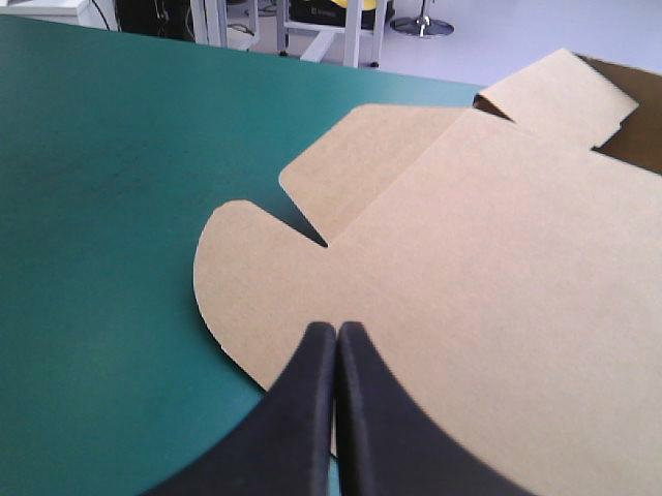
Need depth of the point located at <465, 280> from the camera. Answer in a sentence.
It's 33.1 centimetres away.
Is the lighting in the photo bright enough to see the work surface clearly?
Yes, it is well lit.
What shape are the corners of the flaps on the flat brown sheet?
The flaps have rounded corners.
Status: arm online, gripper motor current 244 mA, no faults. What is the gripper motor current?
244 mA
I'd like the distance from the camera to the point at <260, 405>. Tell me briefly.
Roughly 8.2 centimetres.
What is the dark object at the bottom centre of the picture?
It is the pair of dark, pointed gripper fingers.
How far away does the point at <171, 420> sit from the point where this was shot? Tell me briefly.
Somewhere near 29.3 centimetres.
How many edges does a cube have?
A cube has twelve edges.
